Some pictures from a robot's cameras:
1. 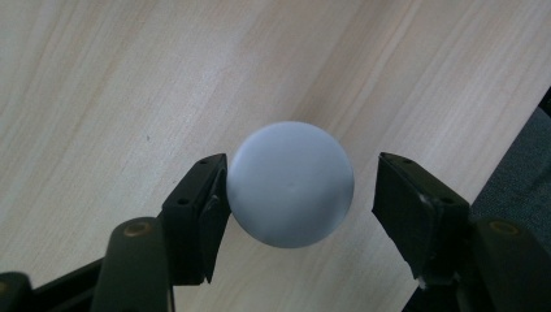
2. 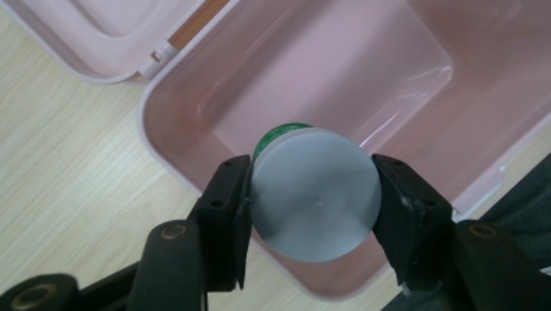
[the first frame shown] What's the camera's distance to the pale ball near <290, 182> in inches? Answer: roughly 3.5 in
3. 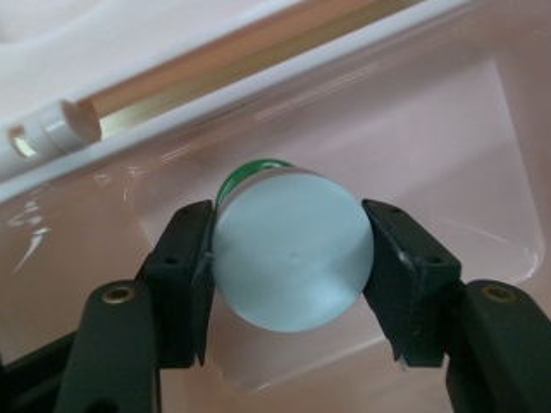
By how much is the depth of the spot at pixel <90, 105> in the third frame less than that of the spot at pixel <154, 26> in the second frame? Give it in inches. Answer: 3.5 in
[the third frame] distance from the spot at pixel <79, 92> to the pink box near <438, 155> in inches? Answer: roughly 7.3 in
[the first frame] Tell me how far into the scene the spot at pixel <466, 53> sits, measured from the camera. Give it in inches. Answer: roughly 5.7 in
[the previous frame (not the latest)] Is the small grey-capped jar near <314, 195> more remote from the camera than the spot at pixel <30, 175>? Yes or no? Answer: no
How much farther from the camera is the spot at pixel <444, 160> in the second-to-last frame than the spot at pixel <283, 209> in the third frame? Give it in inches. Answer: 4.4 in
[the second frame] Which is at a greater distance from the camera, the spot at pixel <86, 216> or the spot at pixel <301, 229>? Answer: the spot at pixel <86, 216>
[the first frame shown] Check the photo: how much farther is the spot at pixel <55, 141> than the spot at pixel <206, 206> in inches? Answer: roughly 2.3 in
